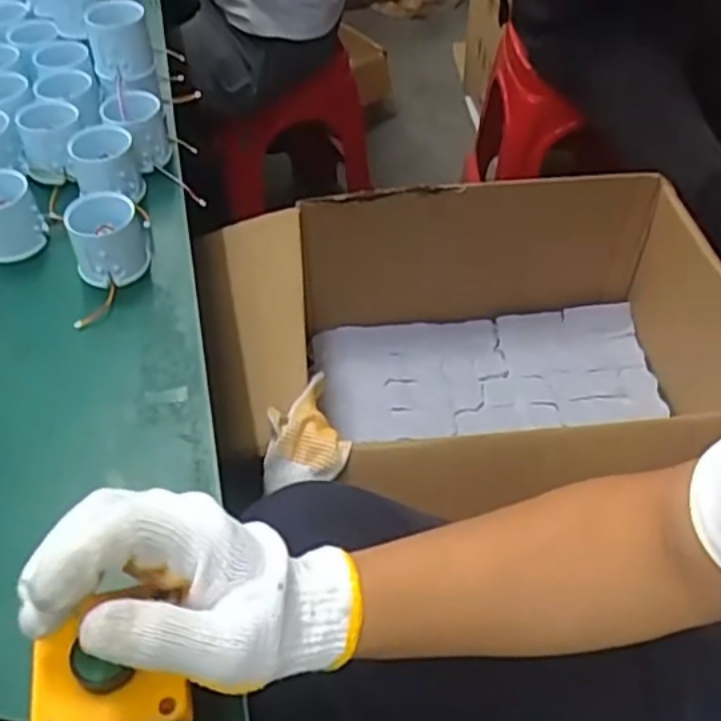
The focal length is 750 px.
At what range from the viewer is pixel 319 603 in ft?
1.238

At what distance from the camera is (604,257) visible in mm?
1277

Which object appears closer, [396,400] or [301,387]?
[301,387]

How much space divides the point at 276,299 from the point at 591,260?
0.570m

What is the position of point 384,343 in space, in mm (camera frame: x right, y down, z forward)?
(42, -30, 1322)

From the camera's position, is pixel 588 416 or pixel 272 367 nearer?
pixel 272 367

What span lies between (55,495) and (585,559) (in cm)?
30.8

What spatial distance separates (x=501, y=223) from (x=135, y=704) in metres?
1.001

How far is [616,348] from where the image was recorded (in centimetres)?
131.5

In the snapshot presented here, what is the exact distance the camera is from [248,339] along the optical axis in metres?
0.972

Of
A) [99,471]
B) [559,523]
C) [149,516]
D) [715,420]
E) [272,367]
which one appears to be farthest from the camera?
[272,367]

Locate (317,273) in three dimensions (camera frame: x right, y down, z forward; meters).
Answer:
(-0.070, -0.141, 1.228)

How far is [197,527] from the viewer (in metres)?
0.337

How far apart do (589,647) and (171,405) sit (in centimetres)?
29.7

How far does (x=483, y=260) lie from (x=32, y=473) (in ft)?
3.049

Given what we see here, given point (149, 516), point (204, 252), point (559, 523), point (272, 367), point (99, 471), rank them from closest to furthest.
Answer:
1. point (149, 516)
2. point (559, 523)
3. point (99, 471)
4. point (272, 367)
5. point (204, 252)

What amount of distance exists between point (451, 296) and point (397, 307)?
95 millimetres

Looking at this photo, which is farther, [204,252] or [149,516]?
[204,252]

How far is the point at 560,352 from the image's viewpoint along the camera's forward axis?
1313 millimetres

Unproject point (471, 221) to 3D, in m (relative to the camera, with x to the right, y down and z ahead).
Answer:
(0.174, -0.218, 1.188)

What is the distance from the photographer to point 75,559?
30.8cm

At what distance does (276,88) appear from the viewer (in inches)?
52.41

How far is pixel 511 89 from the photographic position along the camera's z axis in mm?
1433
